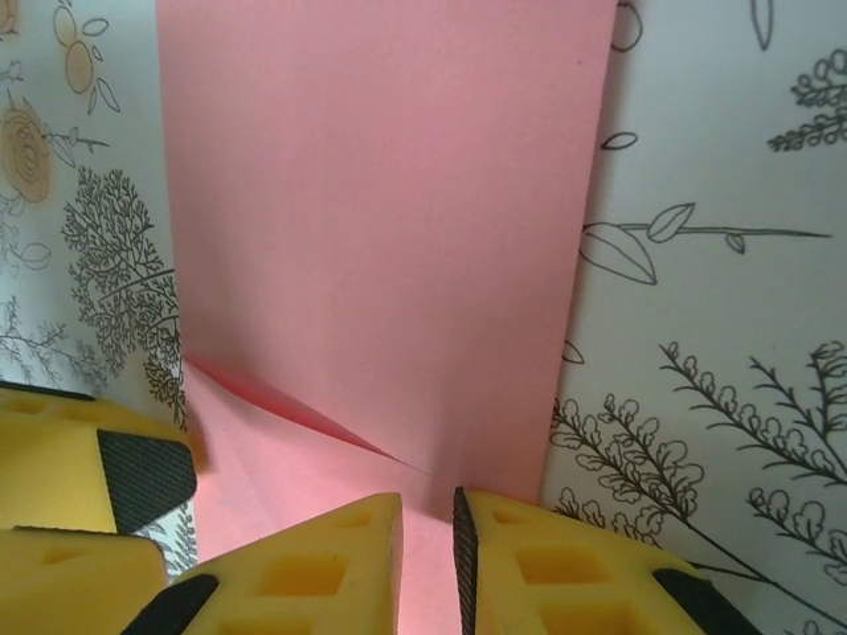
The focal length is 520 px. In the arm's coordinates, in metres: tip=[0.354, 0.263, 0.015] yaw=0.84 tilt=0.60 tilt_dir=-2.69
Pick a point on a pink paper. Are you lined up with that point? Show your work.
Pink paper: pixel (380, 158)
Where the gripper would land if lowered vertically: (443, 504)
Gap right in the picture ≈ -0.011 m
Gap up in the picture ≈ 0.063 m
Picture right, in the arm's axes = (cos(yaw), sin(yaw)) = (cos(0.84), sin(0.84)) = (0.667, 0.745)
Picture up, in the arm's axes = (-sin(yaw), cos(yaw)) = (-0.745, 0.667)
Move = gap right × picture right + gap up × picture up = -0.011 × (0.667, 0.745) + 0.063 × (-0.745, 0.667) = (-0.054, 0.034) m
Goal = tip + move = (0.354, 0.263) + (-0.054, 0.034) = (0.300, 0.297) m
Length of the move = √((-0.054)² + 0.034²) = 0.064 m
Lined up (within 0.02 m)? 0.064 ≥ 0.02, so no
